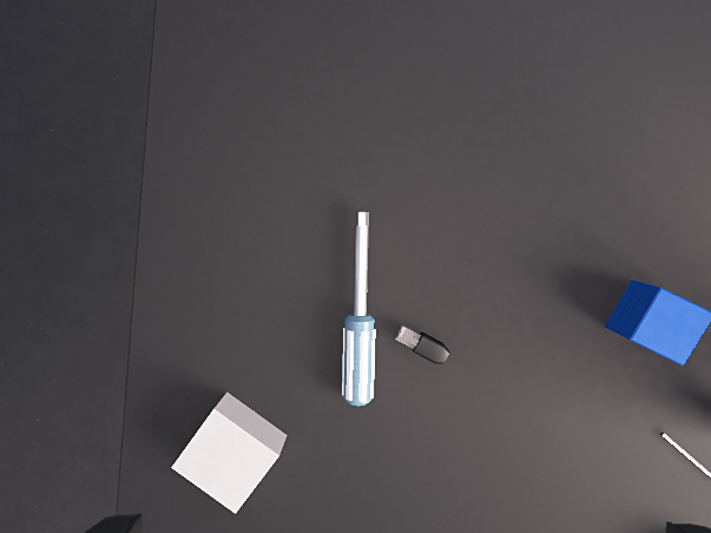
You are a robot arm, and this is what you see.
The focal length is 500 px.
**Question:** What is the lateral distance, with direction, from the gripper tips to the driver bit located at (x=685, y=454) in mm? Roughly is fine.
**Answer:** right: 240

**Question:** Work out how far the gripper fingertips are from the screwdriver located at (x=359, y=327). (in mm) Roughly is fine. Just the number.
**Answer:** 265

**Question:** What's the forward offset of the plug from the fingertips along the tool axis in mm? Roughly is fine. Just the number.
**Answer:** 271

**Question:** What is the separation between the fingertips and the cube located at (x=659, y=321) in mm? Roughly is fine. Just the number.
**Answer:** 307

